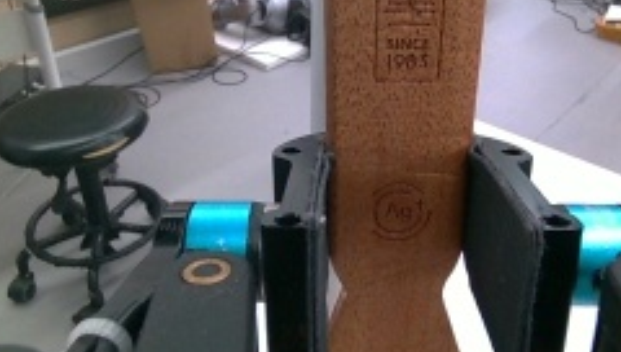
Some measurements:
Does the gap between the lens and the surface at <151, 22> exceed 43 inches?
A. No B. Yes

B. Yes

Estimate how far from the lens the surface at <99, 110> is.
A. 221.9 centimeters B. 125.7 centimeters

B. 125.7 centimeters

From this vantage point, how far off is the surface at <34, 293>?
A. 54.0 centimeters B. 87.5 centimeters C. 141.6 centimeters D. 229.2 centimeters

C. 141.6 centimeters

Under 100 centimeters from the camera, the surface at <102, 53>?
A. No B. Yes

A. No

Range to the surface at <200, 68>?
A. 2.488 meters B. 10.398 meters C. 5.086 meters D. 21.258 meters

A. 2.488 meters

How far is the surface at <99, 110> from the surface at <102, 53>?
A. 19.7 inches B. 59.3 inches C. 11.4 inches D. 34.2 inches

B. 59.3 inches

